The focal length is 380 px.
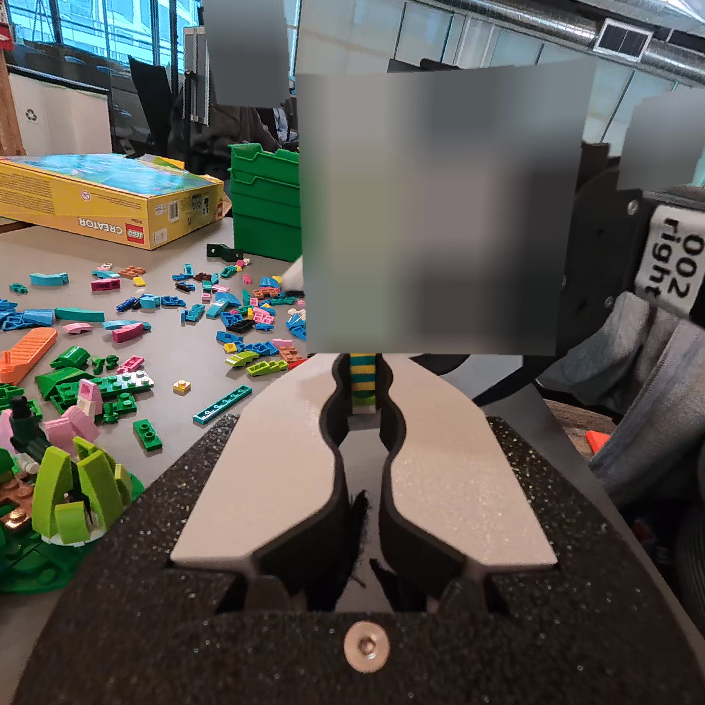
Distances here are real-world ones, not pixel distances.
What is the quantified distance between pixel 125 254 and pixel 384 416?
46.4 cm

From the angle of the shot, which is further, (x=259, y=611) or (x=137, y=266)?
(x=137, y=266)

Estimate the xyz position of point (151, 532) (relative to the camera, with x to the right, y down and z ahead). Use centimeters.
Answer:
(-3.5, 3.2, 6.6)

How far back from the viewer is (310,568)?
68 mm

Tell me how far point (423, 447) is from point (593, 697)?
48 millimetres

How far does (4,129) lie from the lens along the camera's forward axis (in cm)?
285.9

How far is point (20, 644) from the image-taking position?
0.125 metres

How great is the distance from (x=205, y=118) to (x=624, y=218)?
184.5cm

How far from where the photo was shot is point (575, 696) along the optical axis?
42 millimetres

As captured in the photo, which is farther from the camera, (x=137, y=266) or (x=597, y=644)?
(x=137, y=266)

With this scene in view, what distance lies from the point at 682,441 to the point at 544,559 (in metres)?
0.299

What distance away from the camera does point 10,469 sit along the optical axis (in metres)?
0.161

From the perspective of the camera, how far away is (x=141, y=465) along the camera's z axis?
0.656 feet

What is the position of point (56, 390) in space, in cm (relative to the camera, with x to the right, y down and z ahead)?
(-17.3, 2.4, 23.0)

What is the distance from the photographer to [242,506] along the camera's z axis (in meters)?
0.071

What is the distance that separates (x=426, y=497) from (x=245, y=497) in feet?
0.115

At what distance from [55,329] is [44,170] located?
0.289 meters

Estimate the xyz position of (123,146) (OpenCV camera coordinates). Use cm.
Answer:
(-240.0, -213.9, 430.1)

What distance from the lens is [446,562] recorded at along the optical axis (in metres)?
0.063

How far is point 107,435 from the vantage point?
21.4 cm
